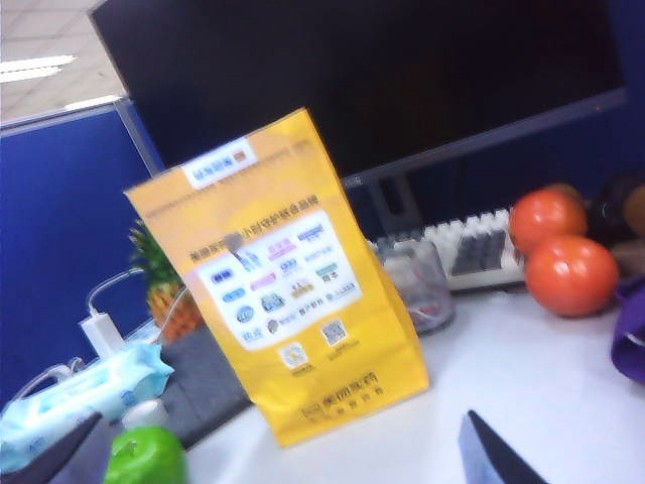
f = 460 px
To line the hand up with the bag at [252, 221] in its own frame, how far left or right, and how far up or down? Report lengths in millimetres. It's 57 millimetres left and 97 millimetres down in the gripper's frame.
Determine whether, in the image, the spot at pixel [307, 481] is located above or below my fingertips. The spot at pixel [307, 481] appears below the fingertips in the image.
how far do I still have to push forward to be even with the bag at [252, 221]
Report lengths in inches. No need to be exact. Approximately 10 inches.
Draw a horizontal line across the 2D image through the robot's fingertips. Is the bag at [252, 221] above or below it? In the 2D image, the bag at [252, 221] is above the robot's fingertips.
